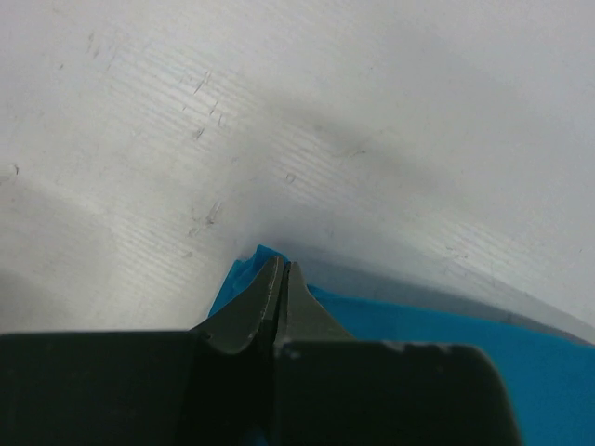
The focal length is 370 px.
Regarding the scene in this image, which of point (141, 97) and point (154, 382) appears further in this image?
point (141, 97)

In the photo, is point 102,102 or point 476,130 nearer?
point 102,102

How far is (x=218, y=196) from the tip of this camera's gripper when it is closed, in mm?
64

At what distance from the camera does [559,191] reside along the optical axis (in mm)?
213

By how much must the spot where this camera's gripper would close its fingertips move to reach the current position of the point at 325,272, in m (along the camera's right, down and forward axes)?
(0.022, 0.009, 0.057)

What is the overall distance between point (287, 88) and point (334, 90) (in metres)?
0.024

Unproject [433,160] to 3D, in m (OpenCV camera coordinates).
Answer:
(0.076, -0.037, 0.200)

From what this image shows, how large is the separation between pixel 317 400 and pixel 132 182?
0.180 meters

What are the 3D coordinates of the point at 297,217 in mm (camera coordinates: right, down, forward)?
(1, -5, 198)

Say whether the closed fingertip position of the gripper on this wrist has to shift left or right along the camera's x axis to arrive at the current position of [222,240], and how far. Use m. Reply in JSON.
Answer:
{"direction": "left", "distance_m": 0.034}

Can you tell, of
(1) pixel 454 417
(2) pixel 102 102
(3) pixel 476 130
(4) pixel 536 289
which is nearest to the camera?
(1) pixel 454 417

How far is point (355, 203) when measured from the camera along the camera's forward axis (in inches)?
7.88

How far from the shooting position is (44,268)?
0.188 meters

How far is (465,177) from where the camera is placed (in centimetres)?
20.4

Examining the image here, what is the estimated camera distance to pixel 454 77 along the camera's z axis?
19.2 cm

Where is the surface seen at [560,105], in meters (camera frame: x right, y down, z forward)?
(0.148, -0.068, 0.202)

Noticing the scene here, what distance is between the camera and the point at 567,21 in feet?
0.634

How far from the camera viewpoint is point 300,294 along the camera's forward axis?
10.4 centimetres

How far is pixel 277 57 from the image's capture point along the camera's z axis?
18.0 cm

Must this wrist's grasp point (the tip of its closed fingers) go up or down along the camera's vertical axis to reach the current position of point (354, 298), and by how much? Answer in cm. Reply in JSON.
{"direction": "down", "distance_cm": 2.4}

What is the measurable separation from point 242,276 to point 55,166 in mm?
108

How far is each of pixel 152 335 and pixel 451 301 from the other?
0.714 ft

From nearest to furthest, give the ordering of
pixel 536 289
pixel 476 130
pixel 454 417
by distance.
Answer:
pixel 454 417 → pixel 476 130 → pixel 536 289

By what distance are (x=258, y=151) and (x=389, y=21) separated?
9.3 centimetres

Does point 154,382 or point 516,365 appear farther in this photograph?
point 516,365

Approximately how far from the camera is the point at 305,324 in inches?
3.24

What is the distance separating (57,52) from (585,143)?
28.3 centimetres
